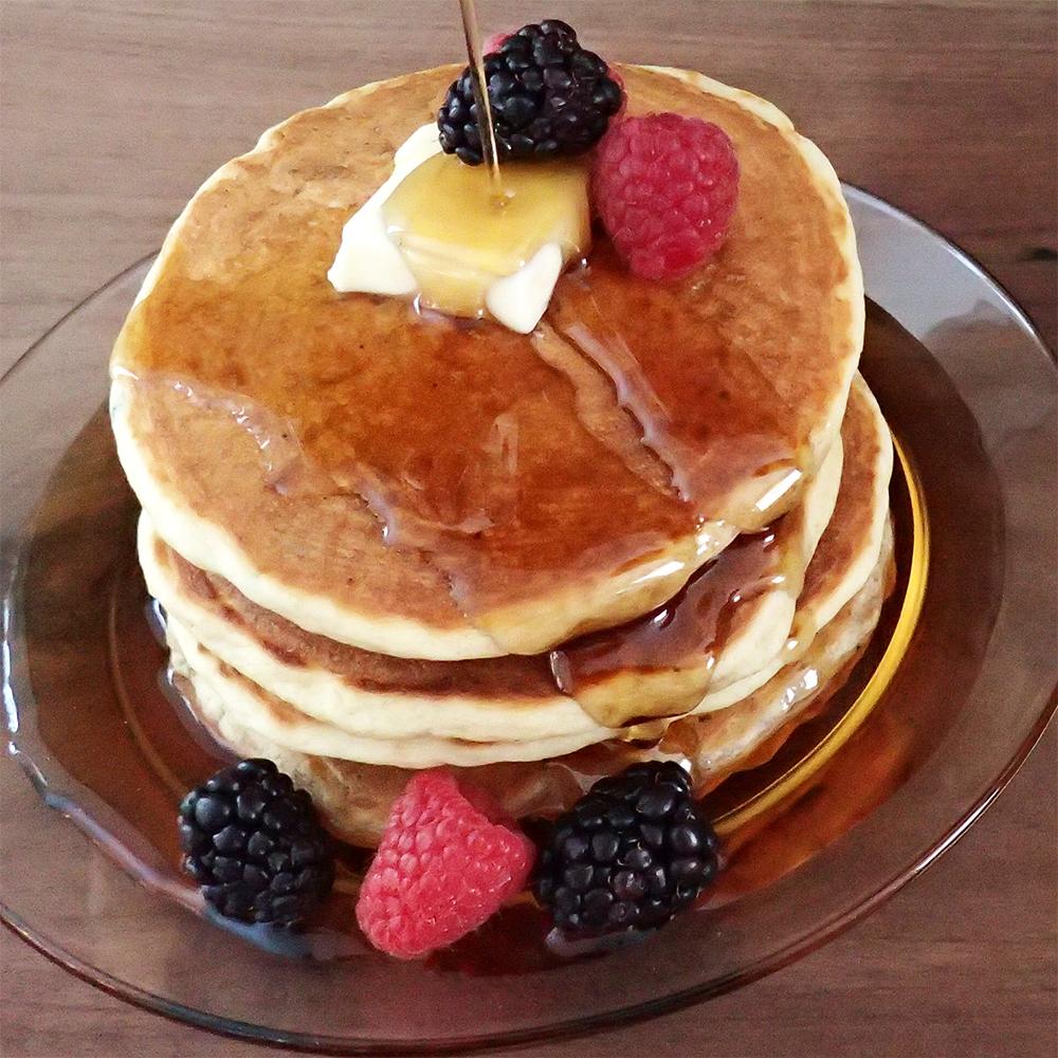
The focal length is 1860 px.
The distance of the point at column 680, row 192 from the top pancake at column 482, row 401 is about 4 cm.
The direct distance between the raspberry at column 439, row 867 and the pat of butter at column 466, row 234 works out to 10 cm.
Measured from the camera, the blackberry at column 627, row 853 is 28 cm away.
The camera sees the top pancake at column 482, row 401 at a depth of 29 cm.
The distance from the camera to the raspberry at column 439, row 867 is 28 cm.
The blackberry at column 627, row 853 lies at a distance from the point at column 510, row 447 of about 6 cm.
